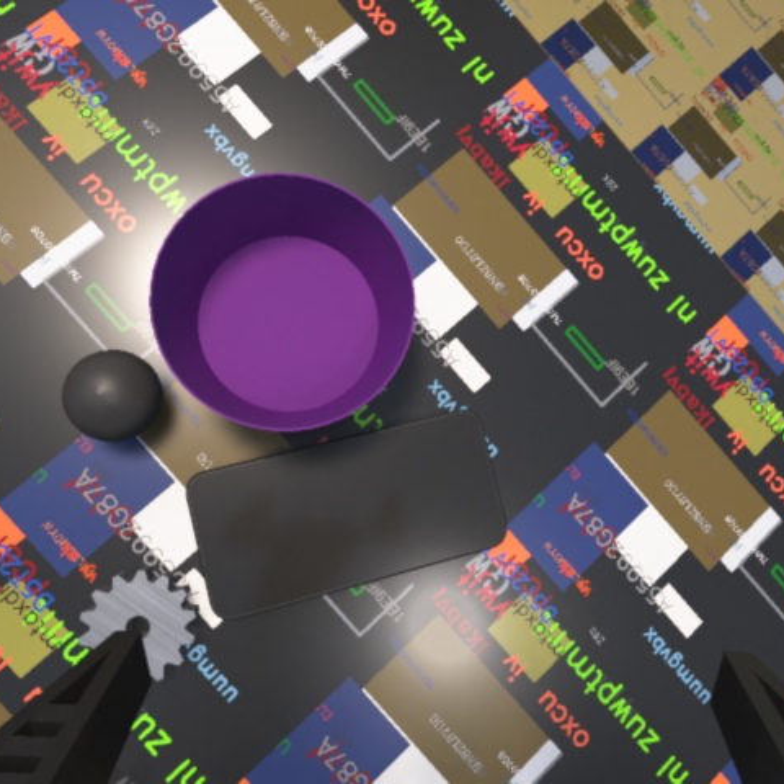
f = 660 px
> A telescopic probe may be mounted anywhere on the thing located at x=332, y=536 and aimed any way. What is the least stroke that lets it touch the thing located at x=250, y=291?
about 0.016m
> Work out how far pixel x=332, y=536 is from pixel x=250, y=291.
about 0.129m
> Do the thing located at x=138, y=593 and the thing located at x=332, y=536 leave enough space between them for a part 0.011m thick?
no
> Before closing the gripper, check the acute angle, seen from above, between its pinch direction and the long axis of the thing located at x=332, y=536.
about 15°
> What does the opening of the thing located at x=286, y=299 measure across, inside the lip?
about 0.110m
